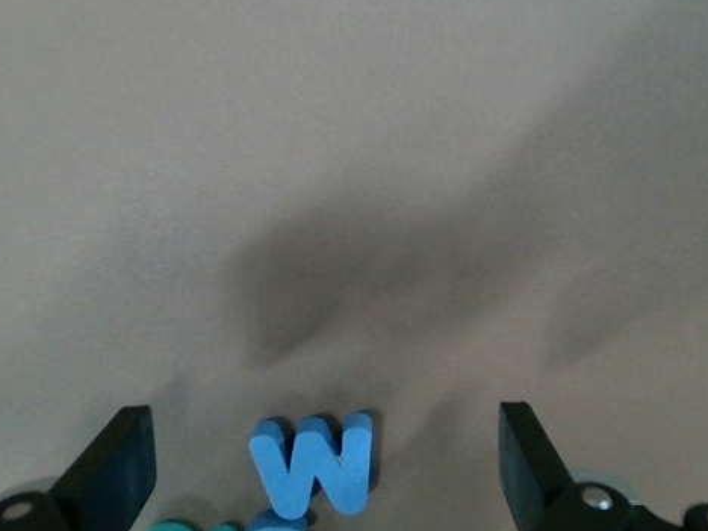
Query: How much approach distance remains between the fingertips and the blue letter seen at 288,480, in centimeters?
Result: 1.5 centimeters
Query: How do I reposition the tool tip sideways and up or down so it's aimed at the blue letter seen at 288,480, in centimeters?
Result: left 1.3 centimeters / down 3.0 centimeters
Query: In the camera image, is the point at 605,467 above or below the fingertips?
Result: below
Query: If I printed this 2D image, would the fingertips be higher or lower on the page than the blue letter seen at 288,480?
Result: higher
